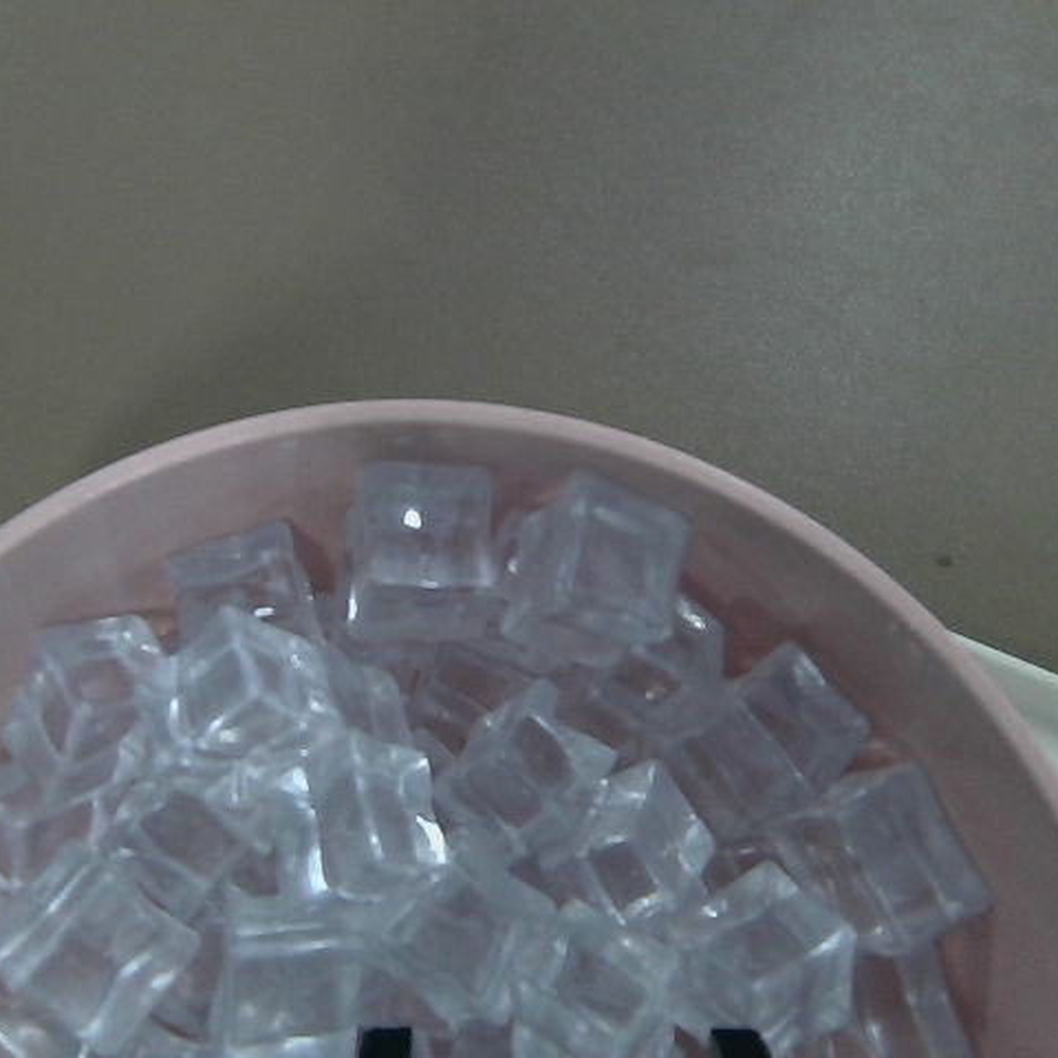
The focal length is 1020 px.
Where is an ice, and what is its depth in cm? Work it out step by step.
Pixel: (873, 847)
Opposite edges: (825, 895), (948, 825)
Apparent size = sqrt((948 - 825)^2 + (895 - 825)^2) = 142 px
Physical size: about 2.3 cm
Distance = focal length * physical size / apparent size = 1020 * 2.3 / 142 = 16.5 cm
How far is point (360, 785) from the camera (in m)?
0.171
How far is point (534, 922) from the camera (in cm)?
17.1
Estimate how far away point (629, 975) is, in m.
0.169
